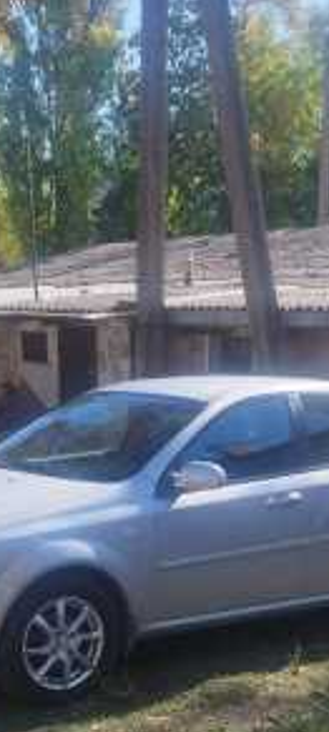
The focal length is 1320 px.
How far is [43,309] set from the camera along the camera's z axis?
1767 centimetres

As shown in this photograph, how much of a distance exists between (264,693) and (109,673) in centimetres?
73

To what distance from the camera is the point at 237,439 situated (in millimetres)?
6681

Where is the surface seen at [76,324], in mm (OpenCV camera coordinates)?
(-1256, -584, 18859)

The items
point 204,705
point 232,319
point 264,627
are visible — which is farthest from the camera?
point 232,319

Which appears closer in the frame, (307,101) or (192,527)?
(192,527)

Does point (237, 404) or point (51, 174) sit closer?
point (237, 404)

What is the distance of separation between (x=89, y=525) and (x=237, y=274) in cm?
1456

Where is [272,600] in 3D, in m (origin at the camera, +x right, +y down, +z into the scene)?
(0.55, 1.18, 6.58)

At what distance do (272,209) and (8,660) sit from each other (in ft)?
128

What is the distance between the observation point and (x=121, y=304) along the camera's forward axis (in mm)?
17115

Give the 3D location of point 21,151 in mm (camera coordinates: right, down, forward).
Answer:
(-4566, -6809, 42464)

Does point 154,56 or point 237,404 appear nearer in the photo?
point 237,404

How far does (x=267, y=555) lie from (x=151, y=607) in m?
0.74

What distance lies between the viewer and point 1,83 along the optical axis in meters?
42.3

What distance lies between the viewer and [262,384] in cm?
705

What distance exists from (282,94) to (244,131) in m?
31.6

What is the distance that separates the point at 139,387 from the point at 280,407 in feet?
2.66

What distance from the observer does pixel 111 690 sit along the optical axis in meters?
6.05

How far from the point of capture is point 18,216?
44642 millimetres

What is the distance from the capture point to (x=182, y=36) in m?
41.8

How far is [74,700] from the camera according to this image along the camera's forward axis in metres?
5.80

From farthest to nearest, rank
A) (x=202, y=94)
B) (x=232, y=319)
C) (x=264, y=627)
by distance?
(x=202, y=94) > (x=232, y=319) > (x=264, y=627)
